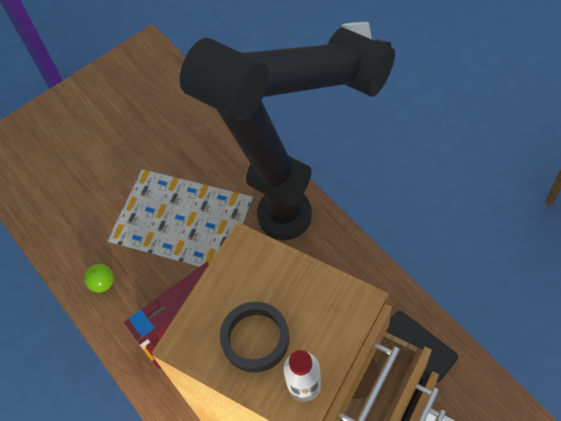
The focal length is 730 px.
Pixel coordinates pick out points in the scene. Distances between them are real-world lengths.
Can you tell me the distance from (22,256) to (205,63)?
1691 millimetres

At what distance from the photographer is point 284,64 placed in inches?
47.14

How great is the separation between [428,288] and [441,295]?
1.89 inches

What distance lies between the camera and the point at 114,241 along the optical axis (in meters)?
1.73

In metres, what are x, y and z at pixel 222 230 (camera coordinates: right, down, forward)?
(-0.137, 0.047, 1.726)

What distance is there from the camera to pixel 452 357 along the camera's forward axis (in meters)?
1.53

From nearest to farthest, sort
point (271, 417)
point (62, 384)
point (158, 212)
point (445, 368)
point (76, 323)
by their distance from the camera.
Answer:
point (271, 417)
point (445, 368)
point (76, 323)
point (158, 212)
point (62, 384)

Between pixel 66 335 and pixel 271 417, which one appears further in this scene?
pixel 66 335

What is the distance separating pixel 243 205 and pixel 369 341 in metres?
0.75

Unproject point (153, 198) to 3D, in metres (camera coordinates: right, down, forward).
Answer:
(-0.309, -0.028, 1.783)

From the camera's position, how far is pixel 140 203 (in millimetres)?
1780

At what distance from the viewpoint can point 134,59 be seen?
200.5 cm

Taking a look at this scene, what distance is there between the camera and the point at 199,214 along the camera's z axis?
1.75 m

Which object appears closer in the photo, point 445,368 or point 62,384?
point 445,368

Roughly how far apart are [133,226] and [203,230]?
17.2 centimetres

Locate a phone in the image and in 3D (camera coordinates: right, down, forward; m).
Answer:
[421,339], at (0.301, 0.274, 1.553)

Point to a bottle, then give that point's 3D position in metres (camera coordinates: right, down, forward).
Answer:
[302, 375], at (0.029, 0.214, 0.947)

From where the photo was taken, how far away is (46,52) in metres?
2.59

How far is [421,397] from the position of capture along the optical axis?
1.22m
